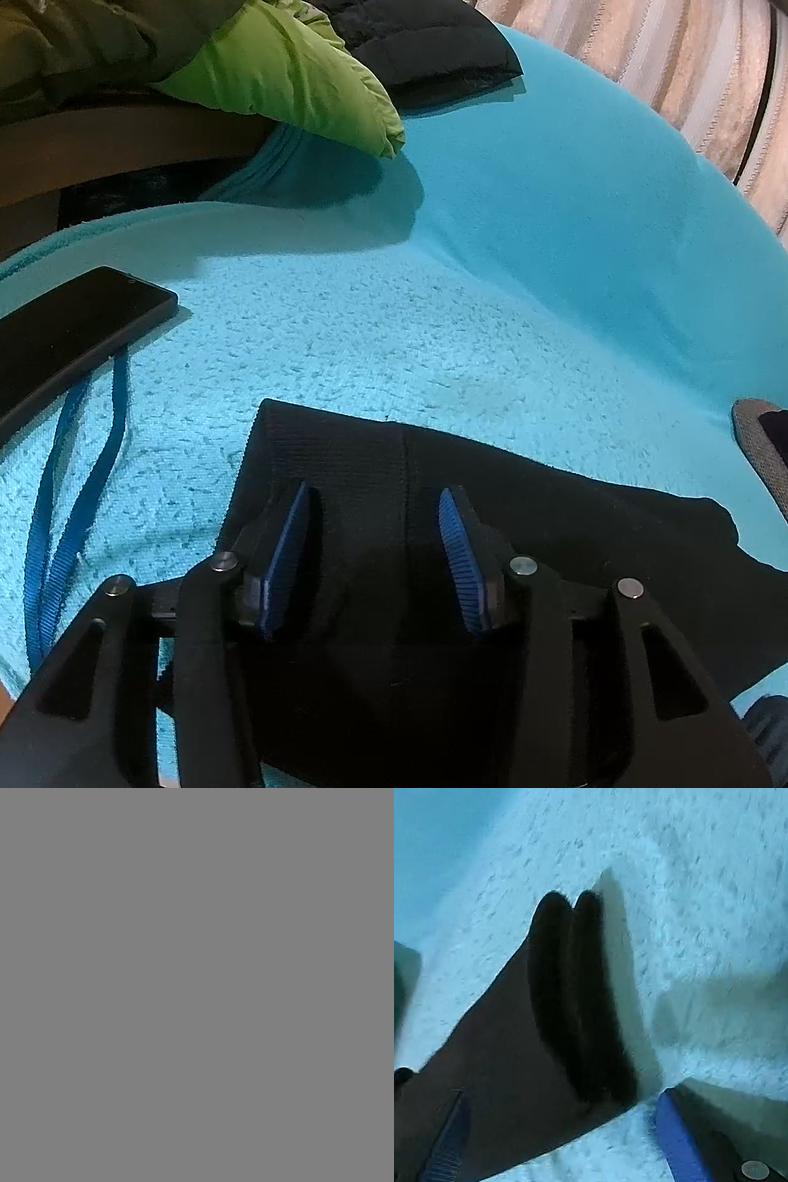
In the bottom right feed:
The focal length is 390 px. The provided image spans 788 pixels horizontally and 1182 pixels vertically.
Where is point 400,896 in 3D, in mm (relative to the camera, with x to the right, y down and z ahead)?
(-385, -184, 703)

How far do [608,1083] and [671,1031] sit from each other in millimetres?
32

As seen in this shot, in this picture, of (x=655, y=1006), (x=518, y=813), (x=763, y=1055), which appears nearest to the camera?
(x=763, y=1055)

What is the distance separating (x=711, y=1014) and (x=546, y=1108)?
0.08m

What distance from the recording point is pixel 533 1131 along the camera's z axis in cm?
15.9

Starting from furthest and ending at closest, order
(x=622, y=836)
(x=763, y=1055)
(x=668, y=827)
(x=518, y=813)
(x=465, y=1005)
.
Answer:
(x=518, y=813) → (x=465, y=1005) → (x=622, y=836) → (x=668, y=827) → (x=763, y=1055)

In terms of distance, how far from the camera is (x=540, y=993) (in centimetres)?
16.4

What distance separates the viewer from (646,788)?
0.19m

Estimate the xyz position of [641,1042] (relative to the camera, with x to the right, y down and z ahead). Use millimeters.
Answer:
(19, 22, 143)

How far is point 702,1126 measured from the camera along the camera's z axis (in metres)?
0.10

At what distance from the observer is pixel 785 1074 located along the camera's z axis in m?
0.09

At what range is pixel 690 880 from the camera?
0.14m

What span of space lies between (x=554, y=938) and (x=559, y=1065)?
2.41 inches

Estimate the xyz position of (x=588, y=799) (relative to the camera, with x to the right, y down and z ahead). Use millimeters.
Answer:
(0, -139, 265)

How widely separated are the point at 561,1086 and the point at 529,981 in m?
0.05

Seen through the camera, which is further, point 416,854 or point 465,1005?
point 416,854

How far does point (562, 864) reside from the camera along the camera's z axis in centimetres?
26.3

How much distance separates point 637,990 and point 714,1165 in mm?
85

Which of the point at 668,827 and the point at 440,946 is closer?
the point at 668,827

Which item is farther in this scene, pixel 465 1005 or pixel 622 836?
pixel 465 1005

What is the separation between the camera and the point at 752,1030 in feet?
0.34

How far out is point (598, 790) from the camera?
0.834 ft

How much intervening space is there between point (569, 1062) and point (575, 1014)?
0.02 metres
